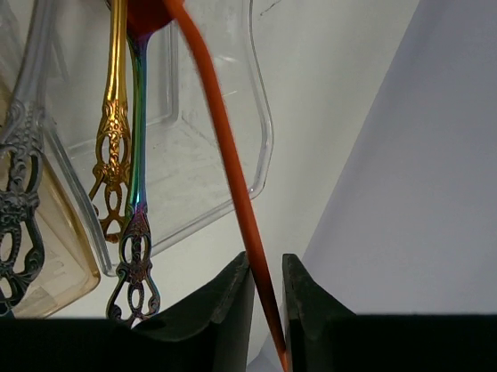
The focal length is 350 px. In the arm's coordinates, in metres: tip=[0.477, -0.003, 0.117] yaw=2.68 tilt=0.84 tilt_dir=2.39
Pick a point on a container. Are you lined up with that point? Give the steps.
Container: at (187, 186)
Going straight down, the gripper lands at: (210, 205)
Error right in the image ~ -0.002 m
Error up in the image ~ 0.006 m
Image right, in the arm's axes = (cos(yaw), sin(yaw)) = (cos(2.68), sin(2.68)) = (-0.895, 0.445)
Image up, in the arm's axes = (-sin(yaw), cos(yaw)) = (-0.445, -0.895)
Move = error right * image right + error up * image up = -0.002 * (-0.895, 0.445) + 0.006 * (-0.445, -0.895) = (-0.001, -0.006) m
Target = tip + move = (0.477, -0.003) + (-0.001, -0.006) = (0.476, -0.009) m
Length of the move = sqrt((-0.001)**2 + (-0.006)**2) = 0.006 m
Lined up (within 0.02 m)? 0.006 < 0.02, so yes
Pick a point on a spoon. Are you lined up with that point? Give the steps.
Spoon: at (22, 131)
Going straight down, the gripper lands at: (210, 205)
Error right in the image ~ -0.036 m
Error up in the image ~ 0.076 m
Image right, in the arm's axes = (cos(yaw), sin(yaw)) = (cos(2.68), sin(2.68)) = (-0.895, 0.445)
Image up, in the arm's axes = (-sin(yaw), cos(yaw)) = (-0.445, -0.895)
Move = error right * image right + error up * image up = -0.036 * (-0.895, 0.445) + 0.076 * (-0.445, -0.895) = (-0.002, -0.084) m
Target = tip + move = (0.477, -0.003) + (-0.002, -0.084) = (0.475, -0.087) m
Length of the move = sqrt((-0.002)**2 + (-0.084)**2) = 0.084 m
Lined up (within 0.02 m)? 0.084 >= 0.02, so no
